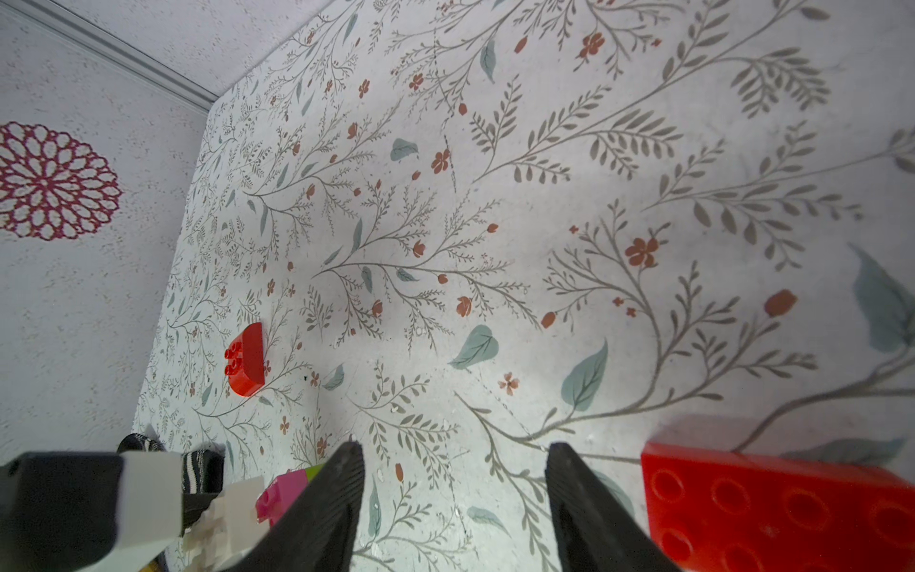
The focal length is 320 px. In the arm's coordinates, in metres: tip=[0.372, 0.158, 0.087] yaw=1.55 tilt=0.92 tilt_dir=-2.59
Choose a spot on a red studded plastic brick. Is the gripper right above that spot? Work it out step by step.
Red studded plastic brick: at (246, 348)
Spot straight below the gripper: (546, 430)
Error right in the image ≈ -0.299 m
Error up in the image ≈ 0.046 m
Image right, in the arm's axes = (cos(yaw), sin(yaw)) = (cos(1.55), sin(1.55)) = (0.021, 1.000)
Image up, in the arm's axes = (-sin(yaw), cos(yaw)) = (-1.000, 0.021)
Move = error right × image right + error up × image up = -0.299 × (0.021, 1.000) + 0.046 × (-1.000, 0.021) = (-0.052, -0.298) m
Goal = tip + move = (0.372, 0.158) + (-0.052, -0.298) = (0.320, -0.140) m
Length of the move = √((-0.052)² + (-0.298)²) = 0.303 m
Lined up (within 0.02 m)? 0.303 ≥ 0.02, so no
